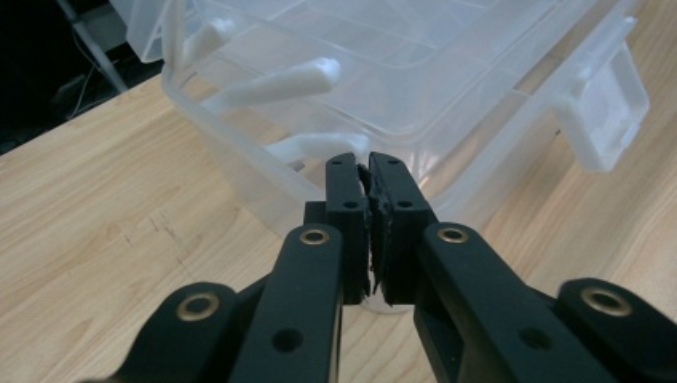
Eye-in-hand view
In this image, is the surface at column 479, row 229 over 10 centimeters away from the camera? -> yes
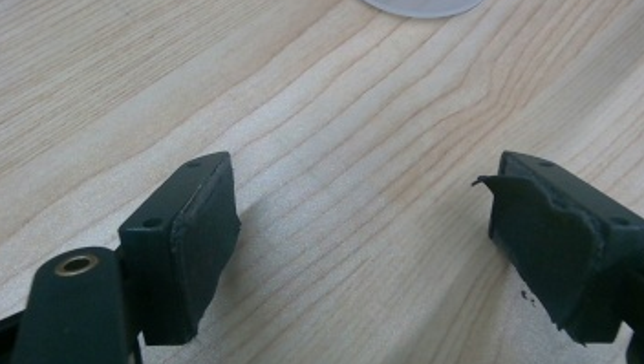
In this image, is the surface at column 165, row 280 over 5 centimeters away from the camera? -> yes
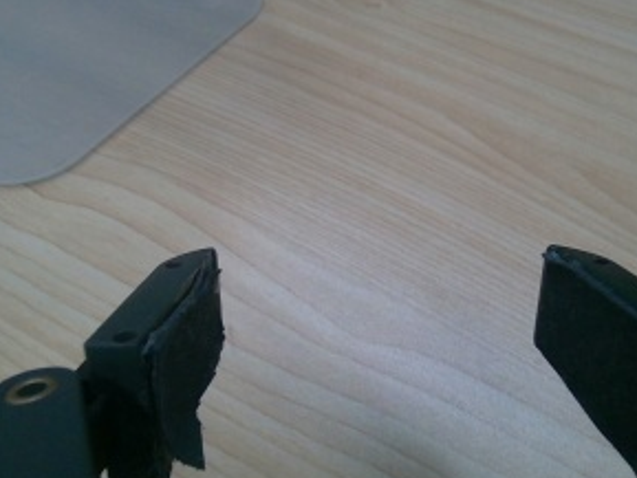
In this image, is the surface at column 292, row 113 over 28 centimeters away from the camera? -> no
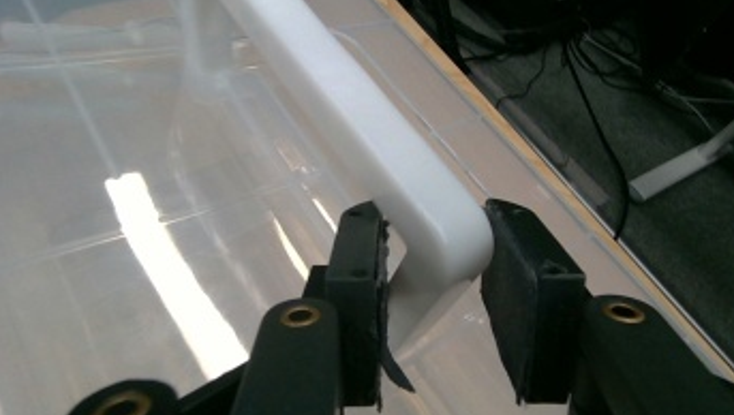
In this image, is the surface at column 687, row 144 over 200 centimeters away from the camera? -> no
